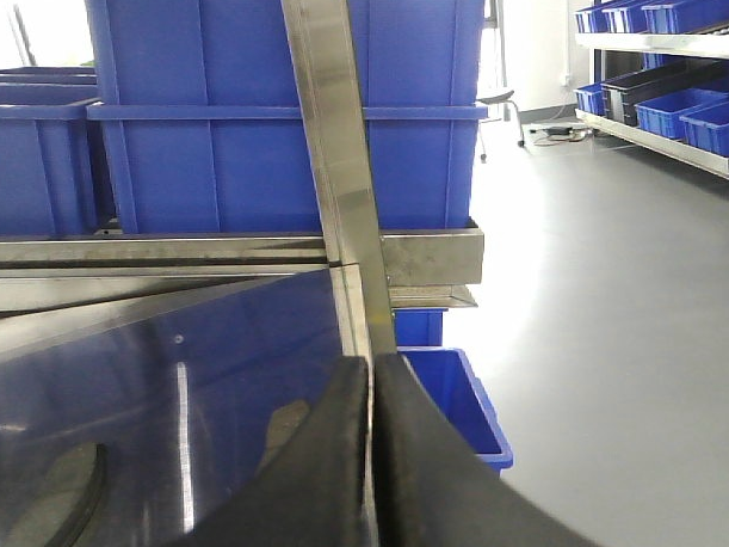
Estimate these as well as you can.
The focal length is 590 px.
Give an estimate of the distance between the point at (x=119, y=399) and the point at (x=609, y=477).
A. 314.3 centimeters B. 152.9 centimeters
B.
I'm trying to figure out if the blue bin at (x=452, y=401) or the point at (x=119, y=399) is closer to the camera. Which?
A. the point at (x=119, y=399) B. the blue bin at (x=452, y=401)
A.
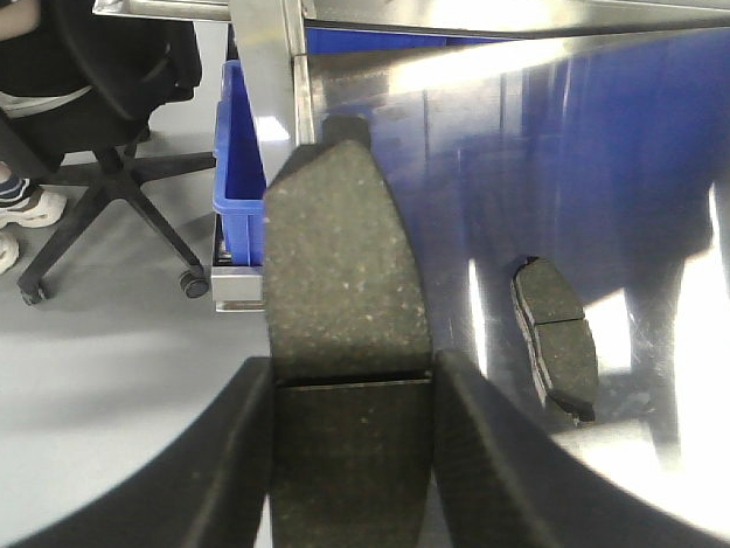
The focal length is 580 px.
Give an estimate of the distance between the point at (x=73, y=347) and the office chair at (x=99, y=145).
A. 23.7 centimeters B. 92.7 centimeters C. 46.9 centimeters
C.
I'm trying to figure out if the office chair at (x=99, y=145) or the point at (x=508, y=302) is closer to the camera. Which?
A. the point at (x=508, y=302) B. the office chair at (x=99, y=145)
A.
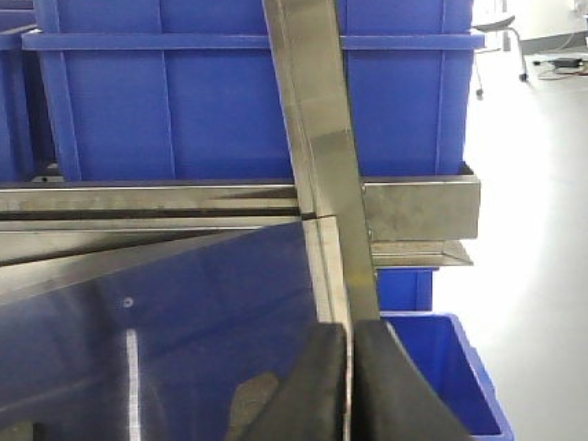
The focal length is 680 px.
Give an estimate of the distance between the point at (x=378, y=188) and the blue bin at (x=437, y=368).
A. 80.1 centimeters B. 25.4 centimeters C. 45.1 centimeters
A.
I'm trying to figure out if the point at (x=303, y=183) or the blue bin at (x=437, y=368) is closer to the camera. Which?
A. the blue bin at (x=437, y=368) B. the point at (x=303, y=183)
B.
